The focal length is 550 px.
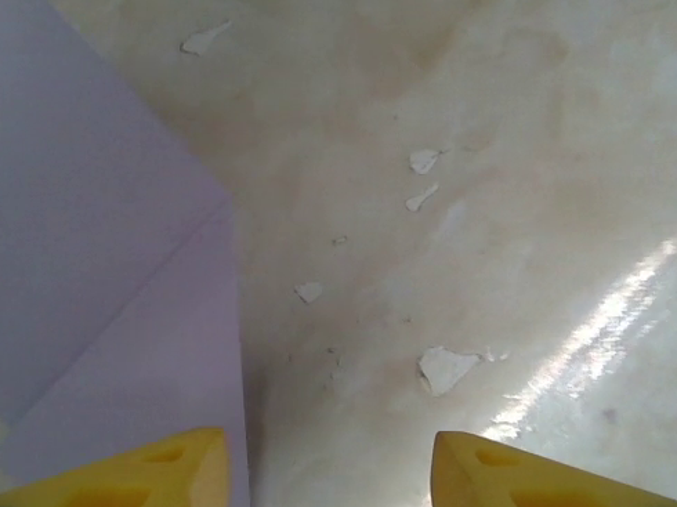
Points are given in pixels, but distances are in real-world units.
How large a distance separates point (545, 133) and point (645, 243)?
40 millimetres

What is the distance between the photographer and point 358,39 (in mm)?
153

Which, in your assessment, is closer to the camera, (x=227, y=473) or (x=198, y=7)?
(x=227, y=473)

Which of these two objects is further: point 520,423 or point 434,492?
point 520,423

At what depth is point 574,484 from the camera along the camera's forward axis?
72 millimetres

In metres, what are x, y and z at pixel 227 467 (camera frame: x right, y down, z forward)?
(-0.019, 0.037, 0.094)

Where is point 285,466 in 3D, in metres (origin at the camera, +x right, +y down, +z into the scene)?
(-0.015, 0.059, 0.150)

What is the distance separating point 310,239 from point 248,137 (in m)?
0.03

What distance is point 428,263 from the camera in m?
0.15

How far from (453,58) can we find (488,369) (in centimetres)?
8.6

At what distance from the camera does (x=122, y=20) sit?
0.517 ft

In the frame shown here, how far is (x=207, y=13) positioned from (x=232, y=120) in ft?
0.11

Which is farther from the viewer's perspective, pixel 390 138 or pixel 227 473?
pixel 390 138

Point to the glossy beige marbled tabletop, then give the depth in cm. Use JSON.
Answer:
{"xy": [556, 130], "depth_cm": 14.9}

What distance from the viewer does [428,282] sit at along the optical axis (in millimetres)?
150

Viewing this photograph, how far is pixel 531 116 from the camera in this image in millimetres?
150

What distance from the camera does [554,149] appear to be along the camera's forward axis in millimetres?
149

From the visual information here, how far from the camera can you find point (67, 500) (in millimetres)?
68

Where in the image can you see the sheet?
(44, 199)
